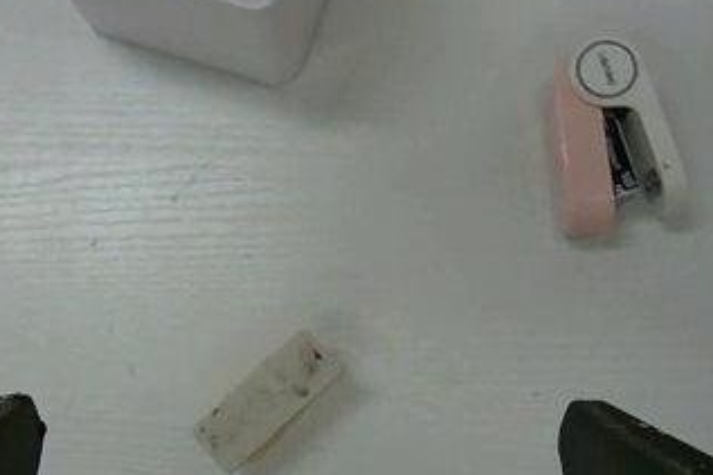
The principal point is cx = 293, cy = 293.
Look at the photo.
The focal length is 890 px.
The camera defines the axes x right, y down, z forward. What's the position of the dirty beige eraser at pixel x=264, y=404 relative to it in millimeters?

(-10, 38, 303)

